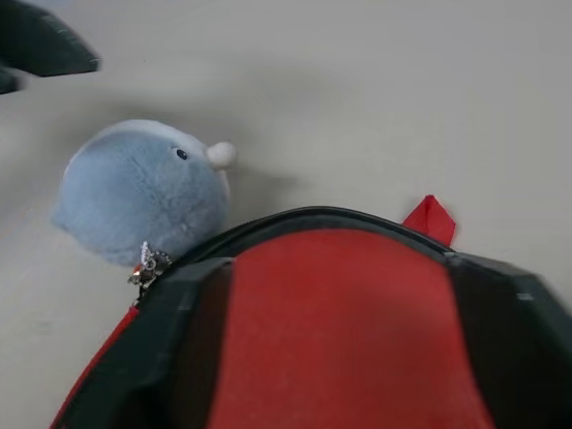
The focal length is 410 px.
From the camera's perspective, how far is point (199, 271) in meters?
0.09

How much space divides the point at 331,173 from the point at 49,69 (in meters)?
0.14

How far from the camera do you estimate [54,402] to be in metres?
0.17

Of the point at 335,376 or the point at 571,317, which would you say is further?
the point at 335,376

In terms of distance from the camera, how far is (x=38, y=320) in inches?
8.01

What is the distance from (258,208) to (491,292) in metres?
0.15

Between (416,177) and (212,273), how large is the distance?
142 millimetres

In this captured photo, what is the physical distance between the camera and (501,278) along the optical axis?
78 millimetres

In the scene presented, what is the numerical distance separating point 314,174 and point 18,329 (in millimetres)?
170

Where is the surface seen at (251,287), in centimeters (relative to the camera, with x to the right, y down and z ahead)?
(-1.4, 3.0, 16.7)

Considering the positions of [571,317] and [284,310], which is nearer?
[571,317]

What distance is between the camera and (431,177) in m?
0.20

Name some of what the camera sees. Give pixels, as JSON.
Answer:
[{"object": "metal zip chain", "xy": [149, 265]}]

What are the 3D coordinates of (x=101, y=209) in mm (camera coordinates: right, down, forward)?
(-75, -2, 166)

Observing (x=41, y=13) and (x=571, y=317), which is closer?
(x=571, y=317)

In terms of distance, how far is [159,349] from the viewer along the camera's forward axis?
0.06m

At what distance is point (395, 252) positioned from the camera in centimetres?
16.9

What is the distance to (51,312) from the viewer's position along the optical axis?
0.20 metres
